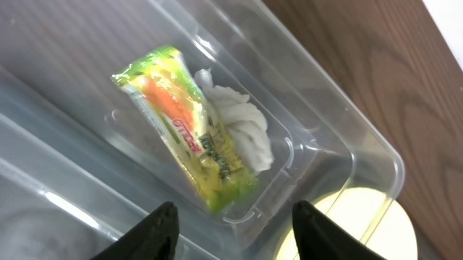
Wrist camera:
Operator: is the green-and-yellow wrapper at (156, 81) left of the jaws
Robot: Yes.
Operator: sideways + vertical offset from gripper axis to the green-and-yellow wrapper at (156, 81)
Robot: 5.4 centimeters left; 2.9 centimeters up.
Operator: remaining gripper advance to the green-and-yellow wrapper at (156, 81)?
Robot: 9.5 centimeters.
